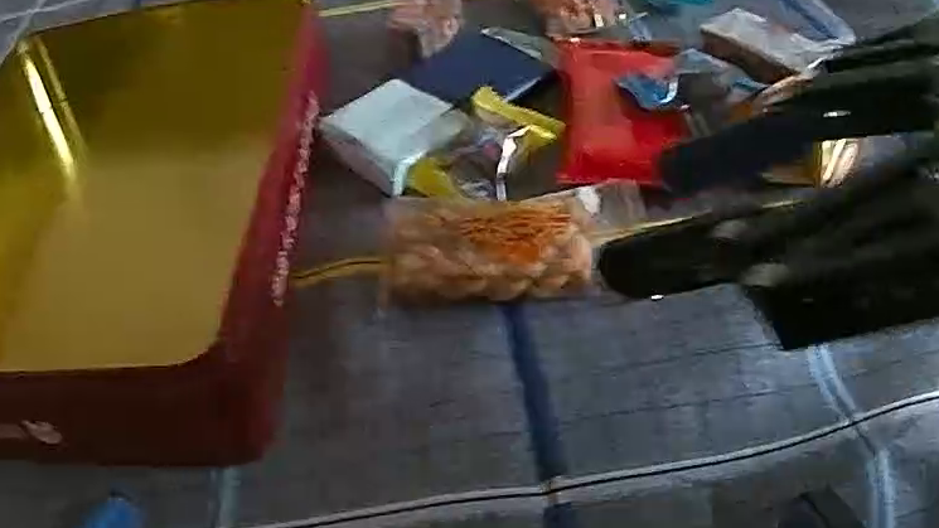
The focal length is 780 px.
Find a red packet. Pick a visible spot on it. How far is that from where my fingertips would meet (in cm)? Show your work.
Where the fingertips would meet: at (455, 463), depth ≈ 13.1 cm
Red packet: at (613, 139), depth ≈ 31.5 cm
Ahead = object depth − fingertip depth = 31.5 − 13.1 = 18.4 cm
Right of the fingertips ≈ 6.5 cm
Down from the fingertips ≈ -8.6 cm
Total distance = √(ahead² + right² + down²) = √(18.4² + 6.5² + (-8.6)²) = 21.3 cm
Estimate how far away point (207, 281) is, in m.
0.30
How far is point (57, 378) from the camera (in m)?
0.21
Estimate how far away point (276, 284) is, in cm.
26.5
